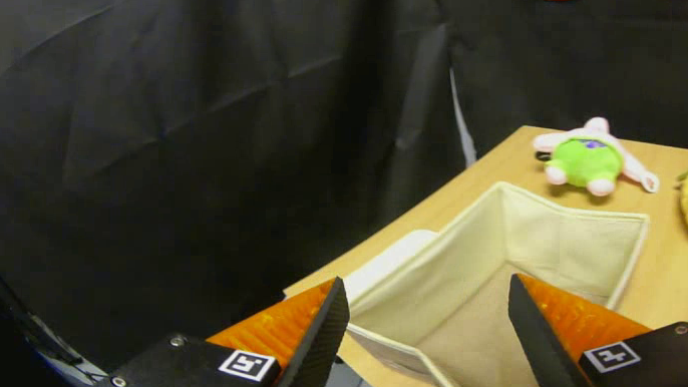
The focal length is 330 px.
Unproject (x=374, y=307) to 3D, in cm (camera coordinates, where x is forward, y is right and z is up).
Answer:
(29.0, 2.3, -12.2)

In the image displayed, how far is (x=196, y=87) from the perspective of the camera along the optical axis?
712mm

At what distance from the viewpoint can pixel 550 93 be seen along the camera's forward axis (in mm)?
783

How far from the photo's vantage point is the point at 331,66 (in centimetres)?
85.5

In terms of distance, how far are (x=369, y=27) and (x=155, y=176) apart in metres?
0.77

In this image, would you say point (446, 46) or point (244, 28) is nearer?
point (244, 28)

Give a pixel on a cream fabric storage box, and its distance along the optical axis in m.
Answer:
(577, 240), 0.279 m

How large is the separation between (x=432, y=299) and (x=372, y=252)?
0.28 m

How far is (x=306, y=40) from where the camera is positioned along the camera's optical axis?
0.80 m

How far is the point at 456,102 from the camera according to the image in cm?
109.6

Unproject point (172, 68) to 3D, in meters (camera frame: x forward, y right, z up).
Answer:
(0.667, -0.439, 0.313)

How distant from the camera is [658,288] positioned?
0.27m

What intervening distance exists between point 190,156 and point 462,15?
38.30 inches

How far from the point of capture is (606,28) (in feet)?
1.69

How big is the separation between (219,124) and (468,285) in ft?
2.25

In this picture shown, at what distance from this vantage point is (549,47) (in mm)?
698

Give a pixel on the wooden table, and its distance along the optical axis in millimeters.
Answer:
[681,275], 251 millimeters

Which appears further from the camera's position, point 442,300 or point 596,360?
point 442,300

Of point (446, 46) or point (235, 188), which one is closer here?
point (235, 188)
